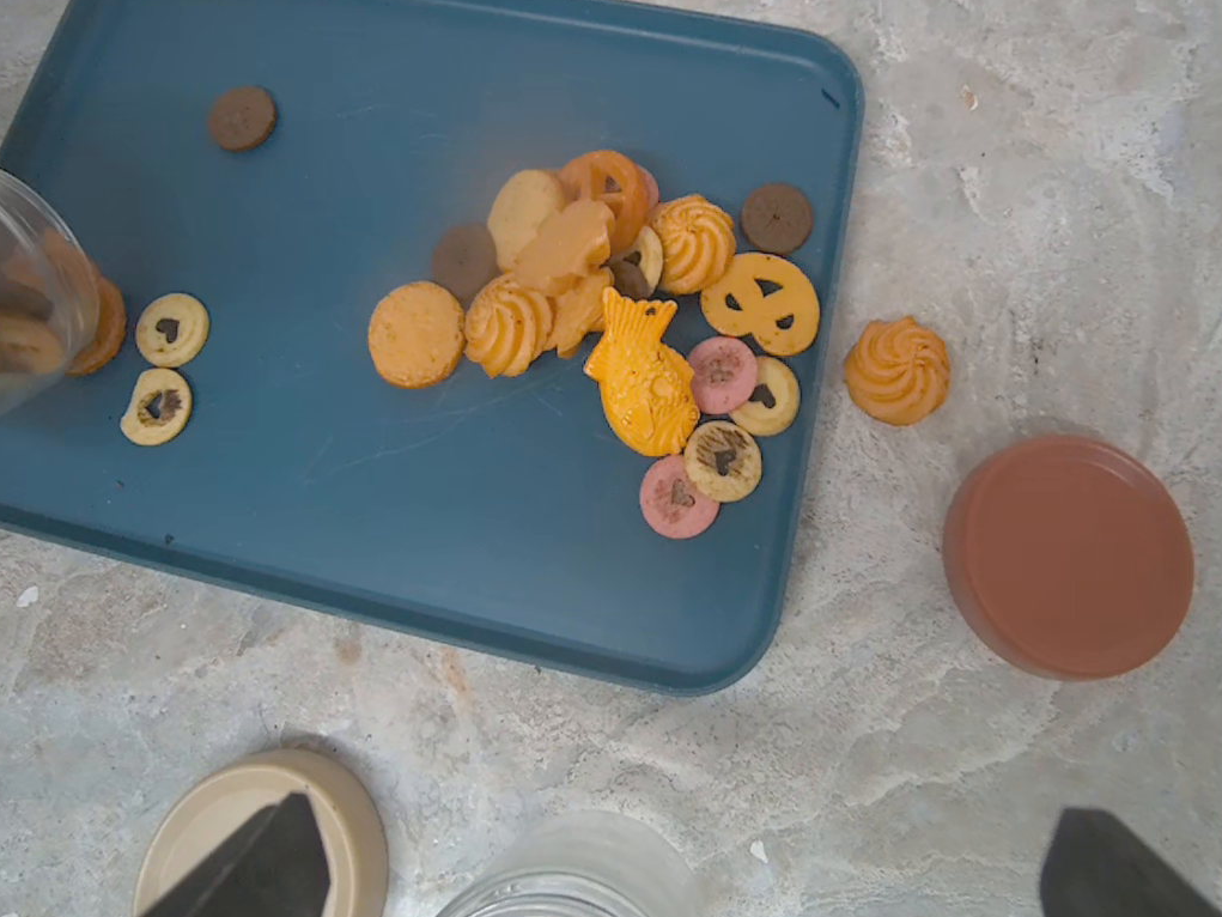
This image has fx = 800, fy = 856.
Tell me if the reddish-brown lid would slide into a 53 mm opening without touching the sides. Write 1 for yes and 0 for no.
0
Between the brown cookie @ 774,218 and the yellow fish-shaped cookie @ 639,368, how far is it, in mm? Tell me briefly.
Estimated: 91 mm.
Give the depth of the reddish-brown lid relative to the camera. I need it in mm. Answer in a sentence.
The depth is 290 mm.
